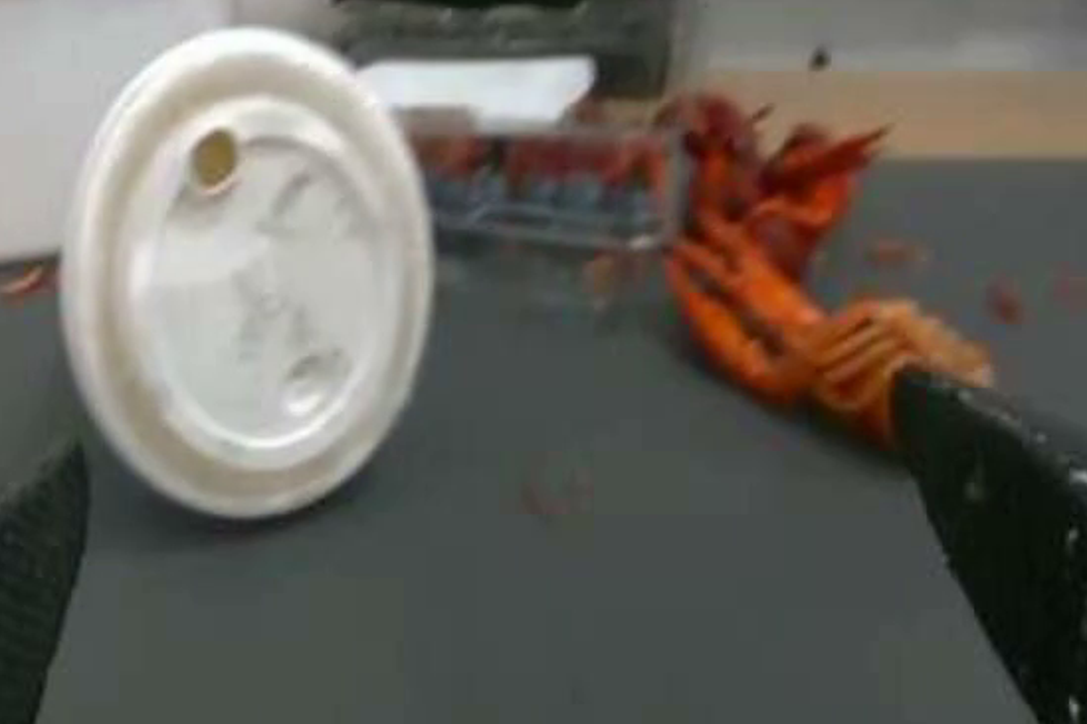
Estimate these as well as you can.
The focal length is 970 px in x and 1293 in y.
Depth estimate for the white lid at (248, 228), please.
22.6 cm.
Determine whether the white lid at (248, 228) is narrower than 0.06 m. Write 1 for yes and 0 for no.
0
